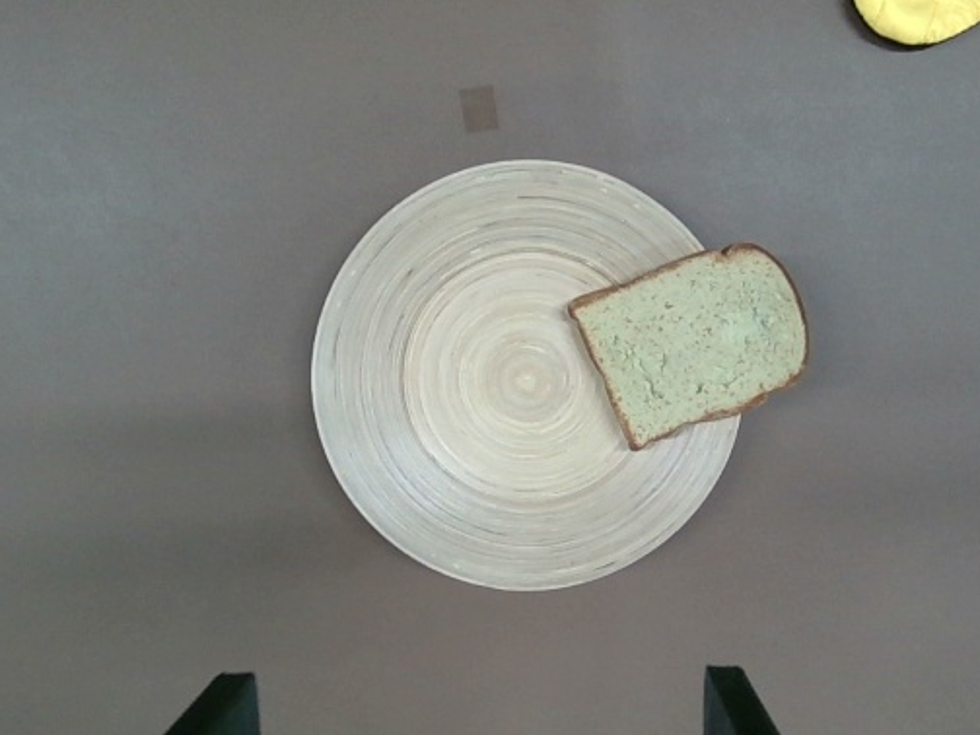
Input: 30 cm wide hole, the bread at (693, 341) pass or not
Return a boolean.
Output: True
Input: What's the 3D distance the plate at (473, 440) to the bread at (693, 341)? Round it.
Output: 17 cm.
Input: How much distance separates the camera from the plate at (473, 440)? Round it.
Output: 56 cm.
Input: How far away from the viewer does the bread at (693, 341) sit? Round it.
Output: 51 cm.
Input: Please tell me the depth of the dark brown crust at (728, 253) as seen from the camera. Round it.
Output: 49 cm.
